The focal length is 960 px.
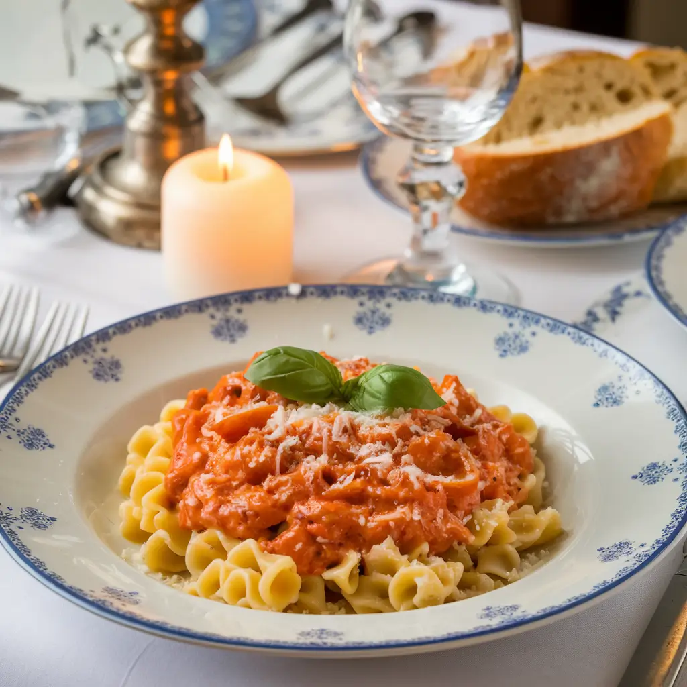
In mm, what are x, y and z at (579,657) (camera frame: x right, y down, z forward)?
(338, 449, 1368)

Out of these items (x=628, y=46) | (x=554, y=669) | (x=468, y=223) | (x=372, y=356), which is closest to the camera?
(x=554, y=669)

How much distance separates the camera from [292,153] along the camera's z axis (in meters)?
3.19

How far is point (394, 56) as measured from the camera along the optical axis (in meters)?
2.40

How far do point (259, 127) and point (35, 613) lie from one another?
2148 millimetres

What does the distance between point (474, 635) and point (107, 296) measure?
1621mm

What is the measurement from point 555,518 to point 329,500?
393 mm

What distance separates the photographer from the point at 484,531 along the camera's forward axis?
61.6 inches

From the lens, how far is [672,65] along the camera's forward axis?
3.20 metres

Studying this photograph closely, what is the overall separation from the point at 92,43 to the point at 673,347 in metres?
1.99

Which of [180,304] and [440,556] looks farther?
[180,304]

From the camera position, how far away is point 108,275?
2.63 metres

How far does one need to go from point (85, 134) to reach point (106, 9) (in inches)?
18.1

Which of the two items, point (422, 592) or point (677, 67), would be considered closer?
point (422, 592)

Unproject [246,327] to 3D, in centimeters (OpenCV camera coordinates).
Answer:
(-21, -3, 210)

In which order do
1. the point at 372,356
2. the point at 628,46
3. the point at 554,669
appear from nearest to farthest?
the point at 554,669, the point at 372,356, the point at 628,46

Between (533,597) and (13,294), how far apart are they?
153 centimetres

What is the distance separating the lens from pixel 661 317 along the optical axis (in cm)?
239

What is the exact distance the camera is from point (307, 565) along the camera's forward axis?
1484mm

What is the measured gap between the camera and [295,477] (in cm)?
155

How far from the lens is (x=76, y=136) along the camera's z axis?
3.07 metres

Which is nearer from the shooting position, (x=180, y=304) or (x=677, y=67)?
(x=180, y=304)

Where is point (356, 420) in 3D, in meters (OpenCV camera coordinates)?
(0.02, 0.13, 1.62)
